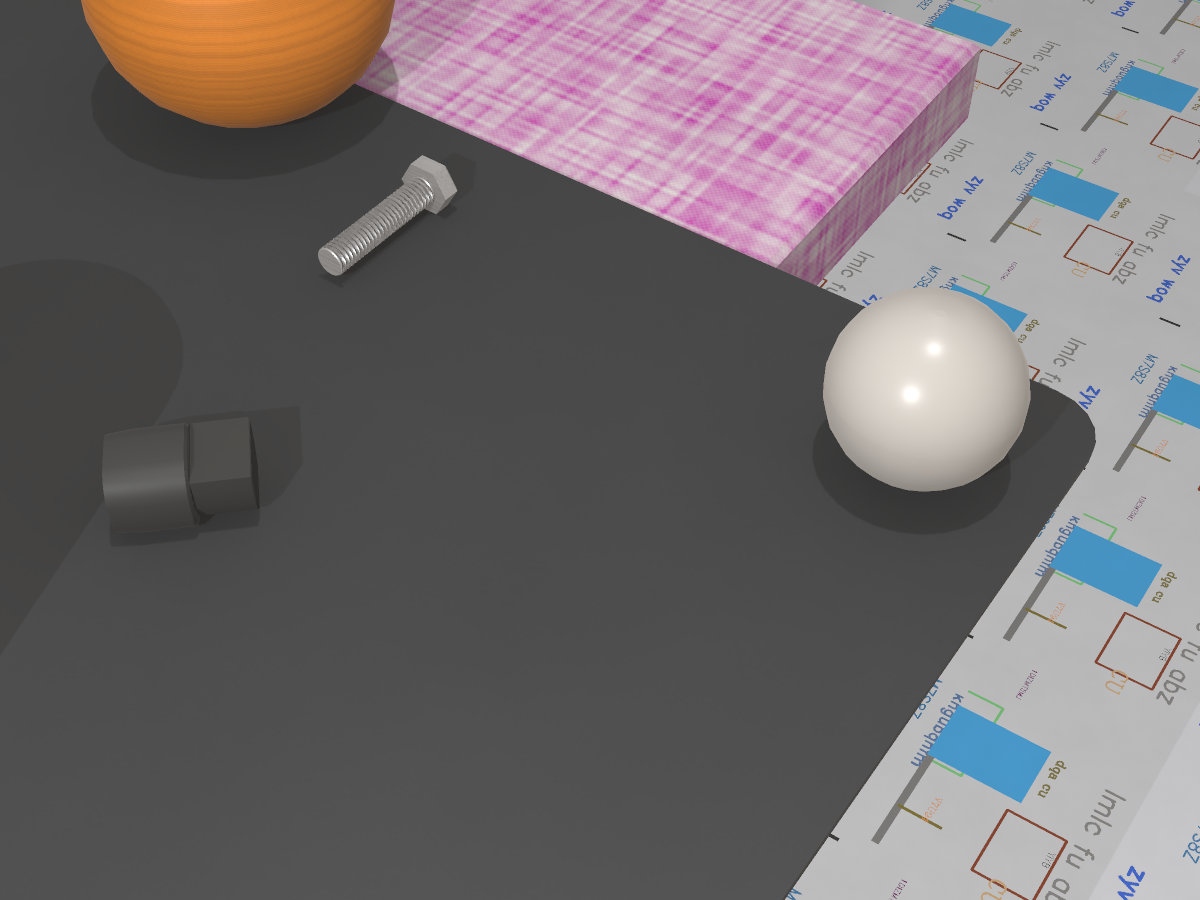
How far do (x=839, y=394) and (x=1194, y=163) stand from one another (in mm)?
1343

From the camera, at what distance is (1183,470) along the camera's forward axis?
1326 millimetres

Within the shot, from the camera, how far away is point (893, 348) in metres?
0.352

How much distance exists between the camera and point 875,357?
0.353 metres

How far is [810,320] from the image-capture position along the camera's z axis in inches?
16.38

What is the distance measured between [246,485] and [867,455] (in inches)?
5.02

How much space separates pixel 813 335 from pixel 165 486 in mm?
153

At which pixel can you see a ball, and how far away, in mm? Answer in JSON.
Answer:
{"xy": [926, 389], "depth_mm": 348}

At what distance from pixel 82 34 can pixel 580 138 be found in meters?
0.148

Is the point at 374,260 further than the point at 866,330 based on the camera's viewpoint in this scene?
Yes

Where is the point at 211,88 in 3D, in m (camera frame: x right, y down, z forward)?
(-0.095, -0.089, 0.431)

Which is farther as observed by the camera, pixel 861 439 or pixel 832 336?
pixel 832 336

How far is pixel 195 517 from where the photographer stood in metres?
0.365

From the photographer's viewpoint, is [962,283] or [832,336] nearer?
[832,336]

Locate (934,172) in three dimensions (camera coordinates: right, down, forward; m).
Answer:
(0.300, -0.249, 1.577)

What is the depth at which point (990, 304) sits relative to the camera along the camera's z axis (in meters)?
1.455

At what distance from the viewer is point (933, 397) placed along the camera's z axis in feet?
1.143

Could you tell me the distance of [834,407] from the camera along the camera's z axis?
363mm
